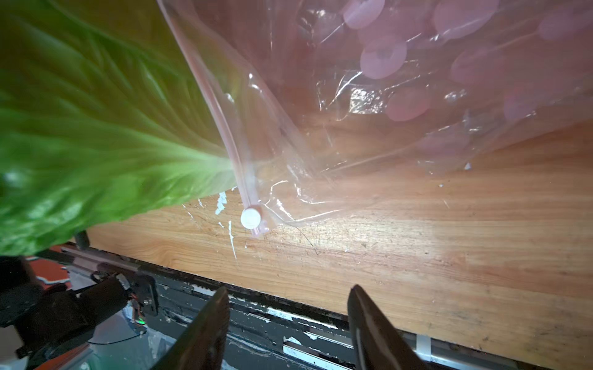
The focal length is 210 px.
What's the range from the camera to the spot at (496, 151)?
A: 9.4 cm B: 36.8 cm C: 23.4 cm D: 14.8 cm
D: 14.8 cm
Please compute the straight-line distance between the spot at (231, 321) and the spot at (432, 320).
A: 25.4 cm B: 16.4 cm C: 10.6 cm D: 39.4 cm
A: 25.4 cm
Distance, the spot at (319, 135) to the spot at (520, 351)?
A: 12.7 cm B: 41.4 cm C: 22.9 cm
C: 22.9 cm
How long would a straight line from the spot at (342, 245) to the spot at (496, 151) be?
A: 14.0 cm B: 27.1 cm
A: 14.0 cm
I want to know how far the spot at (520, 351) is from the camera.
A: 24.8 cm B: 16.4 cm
B: 16.4 cm
